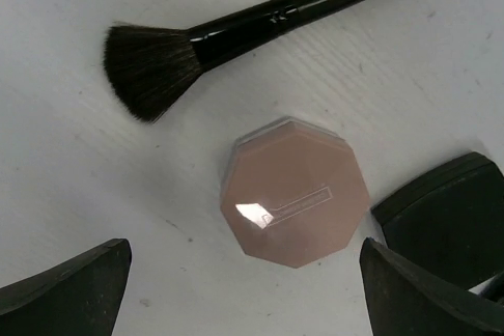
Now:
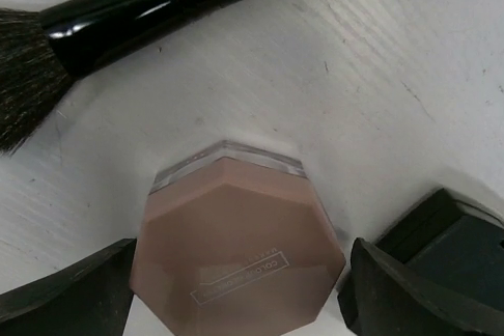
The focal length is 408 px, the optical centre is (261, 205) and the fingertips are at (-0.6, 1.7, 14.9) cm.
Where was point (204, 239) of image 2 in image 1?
[276, 175]
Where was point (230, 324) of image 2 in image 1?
[288, 244]
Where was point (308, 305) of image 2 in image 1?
[344, 231]
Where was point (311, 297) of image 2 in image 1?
[346, 225]
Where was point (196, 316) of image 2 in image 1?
[264, 237]
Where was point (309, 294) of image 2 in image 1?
[345, 222]
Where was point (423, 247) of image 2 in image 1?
[441, 186]
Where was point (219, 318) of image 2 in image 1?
[280, 240]
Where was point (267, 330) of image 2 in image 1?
[313, 251]
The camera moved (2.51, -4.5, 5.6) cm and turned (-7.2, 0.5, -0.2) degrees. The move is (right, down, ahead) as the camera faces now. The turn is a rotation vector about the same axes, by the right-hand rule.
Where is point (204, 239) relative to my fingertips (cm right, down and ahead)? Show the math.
In image 1: (276, 175)
Lens distortion: small
Corrected for the turn = (276, 175) rotated by (7.2, -0.5, 0.2) degrees = (273, 123)
Shift in y = 123 - 239 = -116 px
Pixels from centre = 123 - 205 = -82 px
Depth = (focal length * move down - pixels from centre * move ahead) / shift = (408 * (-4.5) - (-82) * 5.6) / (-116) = (-1836 - (-459.2)) / (-116) = -1376.8 / (-116) = 11.9 cm
Right of the camera = (x - centre x) * depth / focal length = (204 - 261) * 11.9 / 408 = -1.7 cm
Down from the camera = (y - centre y) * depth / focal length = (239 - 205) * 11.9 / 408 = 1.0 cm
From the fingertips = (right, down, depth) - fingertips = (-1.7, 1.0, 11.9) - (-0.6, 1.7, 14.9) = (-1.1, -0.7, -3.0) cm
If I closed now, would that point be between the fingertips? no
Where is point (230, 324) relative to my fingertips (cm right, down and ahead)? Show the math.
In image 1: (288, 244)
Lens distortion: small
Corrected for the turn = (288, 244) rotated by (7.2, -0.5, 0.2) degrees = (284, 193)
Shift in y = 193 - 324 = -131 px
Pixels from centre = 193 - 205 = -12 px
Depth = (focal length * move down - pixels from centre * move ahead) / shift = (408 * (-4.5) - (-12) * 5.6) / (-131) = (-1836 - (-67.2)) / (-131) = -1768.8 / (-131) = 13.5 cm
Right of the camera = (x - centre x) * depth / focal length = (230 - 261) * 13.5 / 408 = -1.0 cm
Down from the camera = (y - centre y) * depth / focal length = (324 - 205) * 13.5 / 408 = 3.9 cm
From the fingertips = (right, down, depth) - fingertips = (-1.0, 3.9, 13.5) - (-0.6, 1.7, 14.9) = (-0.4, 2.2, -1.4) cm
If I closed now, would that point be between the fingertips? maybe
